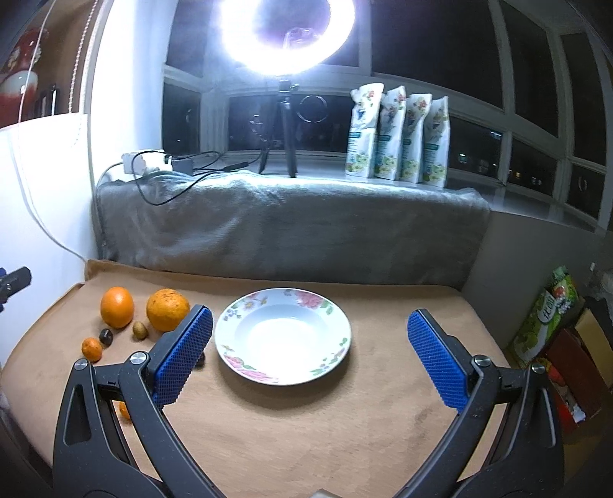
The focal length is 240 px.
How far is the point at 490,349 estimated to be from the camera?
26.3cm

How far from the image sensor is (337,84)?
90.6cm

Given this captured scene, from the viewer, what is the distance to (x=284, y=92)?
40.8cm

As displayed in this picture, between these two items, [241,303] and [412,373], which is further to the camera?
[241,303]

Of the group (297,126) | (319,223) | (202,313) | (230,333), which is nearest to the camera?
(202,313)

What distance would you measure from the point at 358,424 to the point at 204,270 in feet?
1.153

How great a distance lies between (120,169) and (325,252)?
54.0 centimetres

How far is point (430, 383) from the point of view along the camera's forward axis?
0.233 meters

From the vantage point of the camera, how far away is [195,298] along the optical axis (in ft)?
1.241

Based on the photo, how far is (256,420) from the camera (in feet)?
0.645

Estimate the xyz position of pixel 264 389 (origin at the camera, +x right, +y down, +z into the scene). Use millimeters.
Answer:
(-51, 174, 237)

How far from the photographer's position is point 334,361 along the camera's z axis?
25.1 cm

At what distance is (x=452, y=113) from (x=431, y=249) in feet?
3.225

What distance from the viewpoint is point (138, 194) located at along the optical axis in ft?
1.225

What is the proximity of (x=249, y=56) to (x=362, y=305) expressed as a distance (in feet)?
1.734

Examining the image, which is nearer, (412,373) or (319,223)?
(412,373)

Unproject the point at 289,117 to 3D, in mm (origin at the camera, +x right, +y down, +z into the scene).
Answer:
(-36, -246, 420)

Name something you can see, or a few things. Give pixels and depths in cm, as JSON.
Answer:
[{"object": "white floral-rimmed shallow plate", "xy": [282, 374], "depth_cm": 24.6}]
